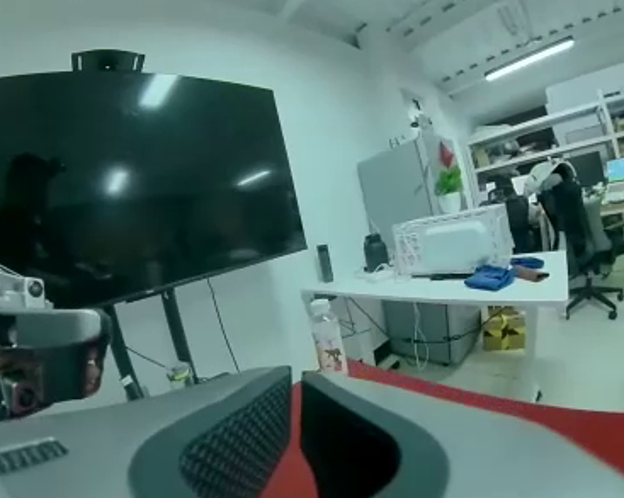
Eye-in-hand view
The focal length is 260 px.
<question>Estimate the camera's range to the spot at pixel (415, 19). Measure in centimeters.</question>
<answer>The spot at pixel (415, 19) sits about 194.0 cm away.</answer>
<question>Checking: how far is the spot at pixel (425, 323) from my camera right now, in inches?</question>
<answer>The spot at pixel (425, 323) sits about 64.3 in away.</answer>
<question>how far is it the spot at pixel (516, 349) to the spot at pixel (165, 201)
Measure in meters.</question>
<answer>roughly 2.189 m</answer>
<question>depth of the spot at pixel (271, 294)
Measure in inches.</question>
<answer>That's 53.9 in.</answer>
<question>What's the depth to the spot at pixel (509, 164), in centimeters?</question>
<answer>Approximately 299.6 cm.</answer>
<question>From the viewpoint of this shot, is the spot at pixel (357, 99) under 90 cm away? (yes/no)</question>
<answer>No.</answer>
